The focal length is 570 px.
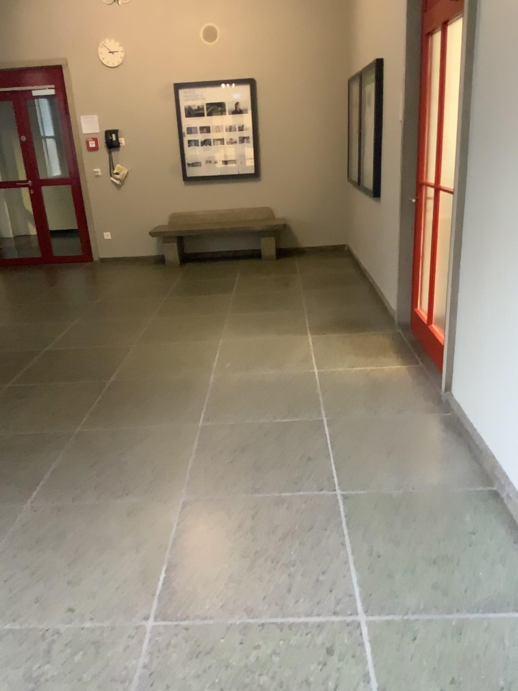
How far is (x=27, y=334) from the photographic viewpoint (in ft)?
15.7

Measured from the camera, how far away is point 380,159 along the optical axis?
4645 mm

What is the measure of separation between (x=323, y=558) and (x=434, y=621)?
0.44 metres

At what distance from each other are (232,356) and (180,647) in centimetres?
245

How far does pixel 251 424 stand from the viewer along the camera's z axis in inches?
123

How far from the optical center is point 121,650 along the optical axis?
5.80 ft

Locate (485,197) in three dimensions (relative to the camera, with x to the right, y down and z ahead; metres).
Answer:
(1.00, -0.62, 2.50)

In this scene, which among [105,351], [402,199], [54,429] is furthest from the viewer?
[105,351]

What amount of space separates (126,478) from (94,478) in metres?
0.16

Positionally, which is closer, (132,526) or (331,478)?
(132,526)

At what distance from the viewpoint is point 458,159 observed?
8.87 feet

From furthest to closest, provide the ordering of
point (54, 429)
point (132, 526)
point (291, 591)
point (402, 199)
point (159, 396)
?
point (402, 199)
point (159, 396)
point (54, 429)
point (132, 526)
point (291, 591)

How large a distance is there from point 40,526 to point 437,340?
2368 millimetres

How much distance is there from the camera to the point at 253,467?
2717 millimetres

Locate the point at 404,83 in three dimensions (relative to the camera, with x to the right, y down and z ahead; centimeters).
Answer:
(102, -177, 397)

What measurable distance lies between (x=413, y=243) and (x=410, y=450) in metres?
1.60

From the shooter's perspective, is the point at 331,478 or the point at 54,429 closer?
the point at 331,478

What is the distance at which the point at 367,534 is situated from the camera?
2.21m

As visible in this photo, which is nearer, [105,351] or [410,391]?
[410,391]

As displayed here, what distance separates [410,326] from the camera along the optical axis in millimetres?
3971

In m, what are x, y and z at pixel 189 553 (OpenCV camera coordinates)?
(-0.26, 0.82, 2.17)

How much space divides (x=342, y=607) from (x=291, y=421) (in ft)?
4.34

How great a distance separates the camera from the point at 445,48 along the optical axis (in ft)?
10.4
